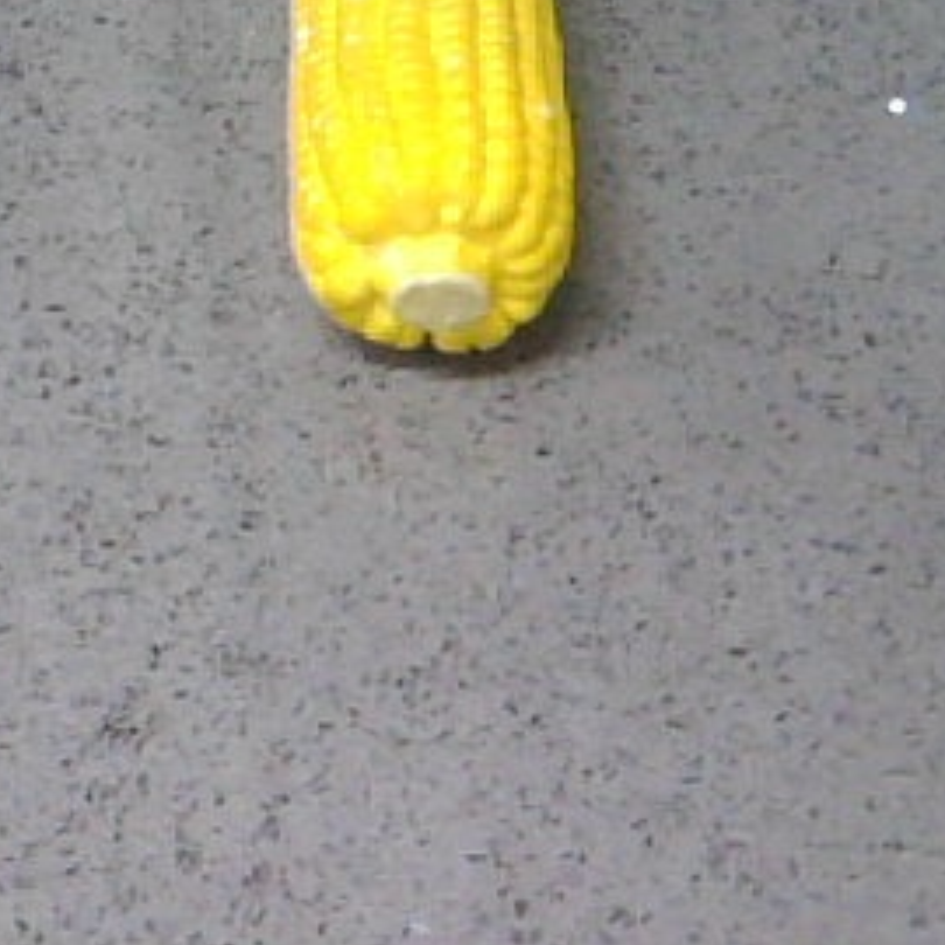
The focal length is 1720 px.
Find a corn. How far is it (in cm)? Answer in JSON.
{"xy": [432, 113], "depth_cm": 29.5}
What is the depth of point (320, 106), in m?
0.305
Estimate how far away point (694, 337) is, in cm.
32.6
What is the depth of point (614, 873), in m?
0.269
